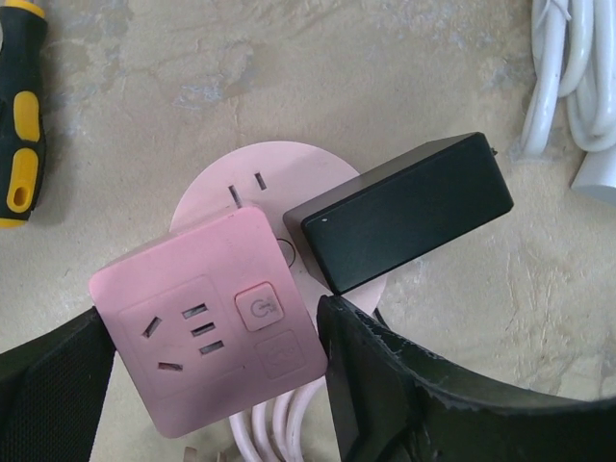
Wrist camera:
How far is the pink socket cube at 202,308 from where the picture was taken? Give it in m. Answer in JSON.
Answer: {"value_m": 0.121}
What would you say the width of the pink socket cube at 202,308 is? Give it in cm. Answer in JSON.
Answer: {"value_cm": 5.6}
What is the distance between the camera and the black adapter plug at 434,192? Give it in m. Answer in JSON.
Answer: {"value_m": 0.137}
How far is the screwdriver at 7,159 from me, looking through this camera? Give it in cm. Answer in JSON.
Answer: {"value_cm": 17.8}
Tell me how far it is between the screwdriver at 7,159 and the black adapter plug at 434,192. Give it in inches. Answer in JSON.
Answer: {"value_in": 6.8}
